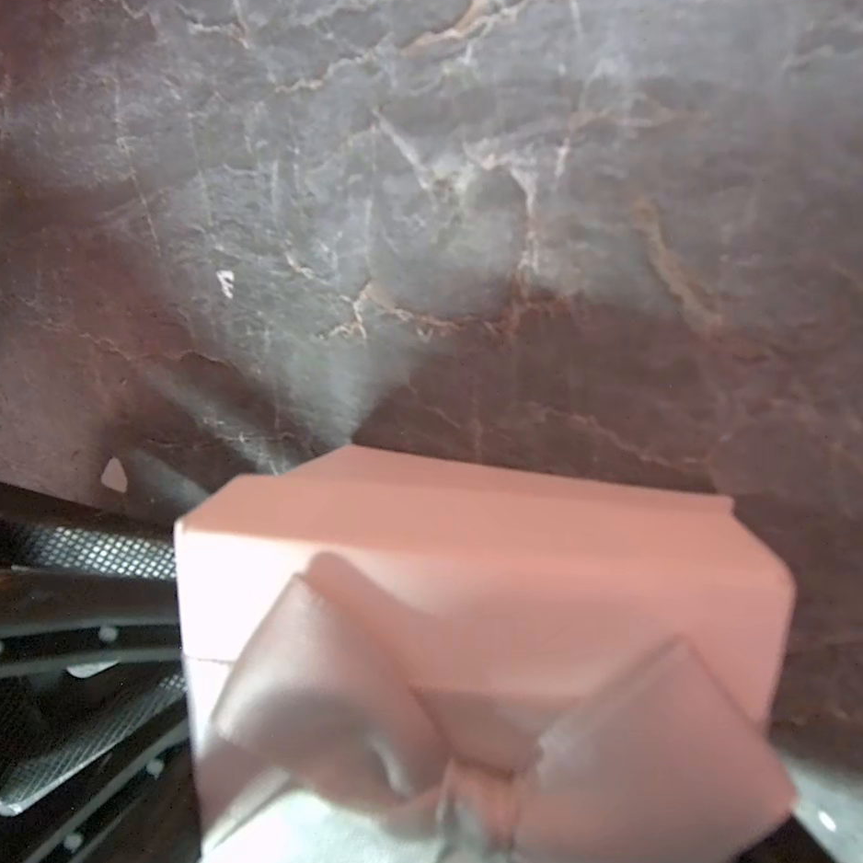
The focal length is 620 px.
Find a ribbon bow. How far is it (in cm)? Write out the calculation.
Position in the image: (651, 789)
Opposite edges: (282, 779), (792, 787)
Size in pixels = sqrt((792 - 282)^2 + (787 - 779)^2) = 510 px
Physical size ≈ 5.8 cm
Distance from the camera = focal length * physical size / size in pixels = 620 * 5.8 / 510 = 7.1 cm
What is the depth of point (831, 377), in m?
0.094
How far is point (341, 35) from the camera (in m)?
0.115
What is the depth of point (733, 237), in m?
0.096
